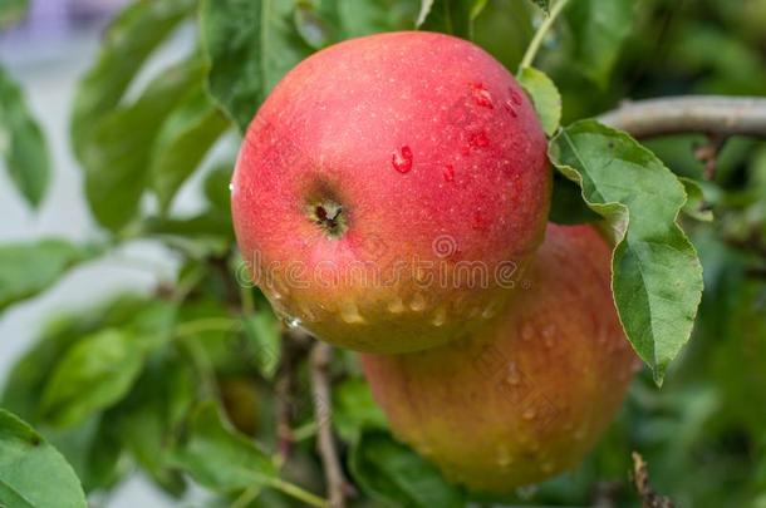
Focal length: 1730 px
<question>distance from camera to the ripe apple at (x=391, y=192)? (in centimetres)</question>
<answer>Its depth is about 40.1 cm.</answer>
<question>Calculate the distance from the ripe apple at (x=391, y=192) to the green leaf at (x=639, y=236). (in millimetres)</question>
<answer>About 64 mm.</answer>
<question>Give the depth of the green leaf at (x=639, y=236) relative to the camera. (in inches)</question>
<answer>16.5 in from the camera.</answer>
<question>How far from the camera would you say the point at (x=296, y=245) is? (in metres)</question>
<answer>0.411 m, roughly.</answer>
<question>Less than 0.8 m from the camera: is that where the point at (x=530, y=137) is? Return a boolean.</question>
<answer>True</answer>
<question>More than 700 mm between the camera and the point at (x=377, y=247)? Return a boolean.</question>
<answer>False</answer>
